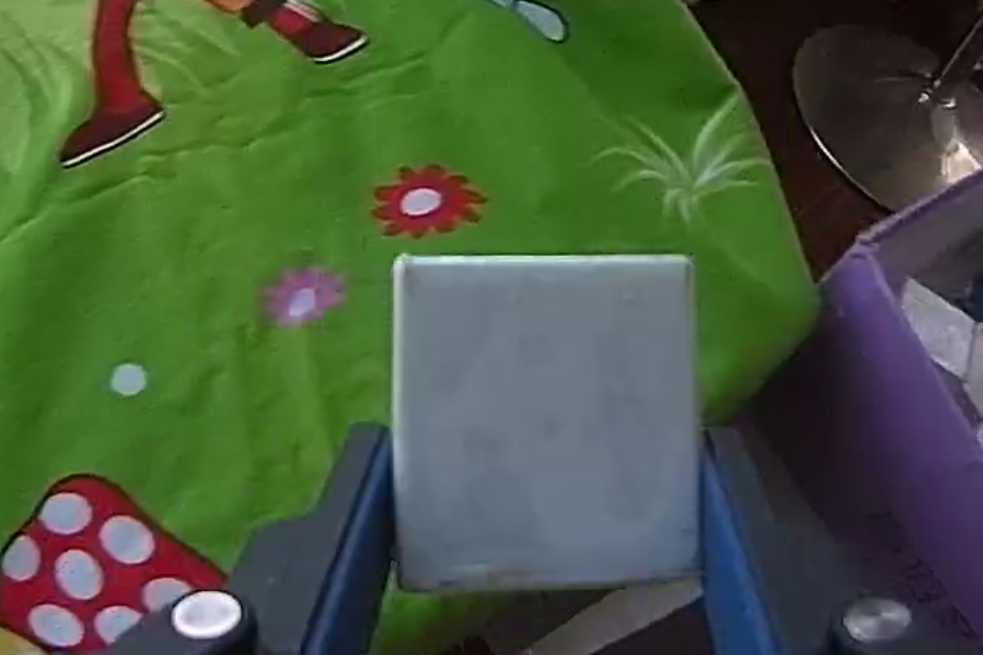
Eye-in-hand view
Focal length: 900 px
Can I get the width of the small grey box? Round it. Say it as you would aloud.

Four centimetres

Of the purple bin and the small grey box, which sits deeper in the scene?

The purple bin

